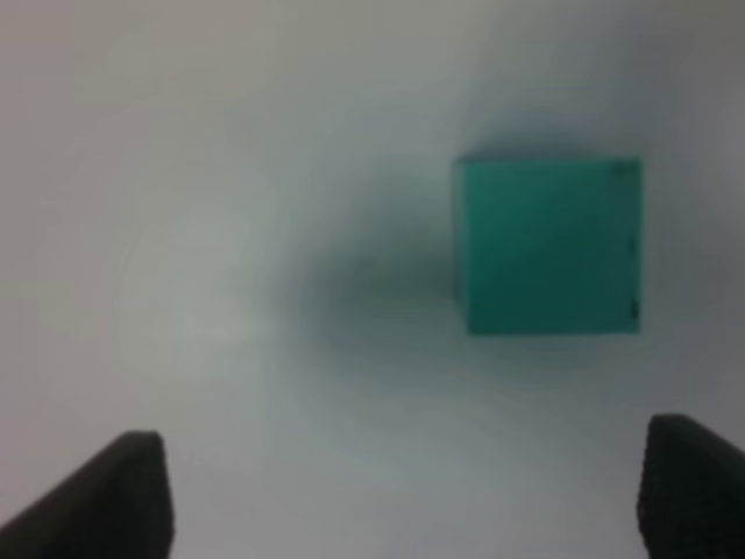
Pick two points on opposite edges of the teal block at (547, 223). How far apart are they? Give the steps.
Actual size: about 3.9 cm
Opposite edges: (547, 161), (549, 333)
Size in the image = sqrt((549 - 547)^2 + (333 - 161)^2) = 172 px
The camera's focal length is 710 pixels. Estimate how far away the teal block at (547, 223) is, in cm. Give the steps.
Distance from the camera = focal length * actual size / size in the image = 710 * 3.9 / 172 = 16.1 cm
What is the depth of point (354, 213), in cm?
19.9
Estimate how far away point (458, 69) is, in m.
0.20
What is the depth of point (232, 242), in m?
0.20
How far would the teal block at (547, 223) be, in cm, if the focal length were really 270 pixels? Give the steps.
Distance from the camera = focal length * actual size / size in the image = 270 * 3.9 / 172 = 6.1 cm
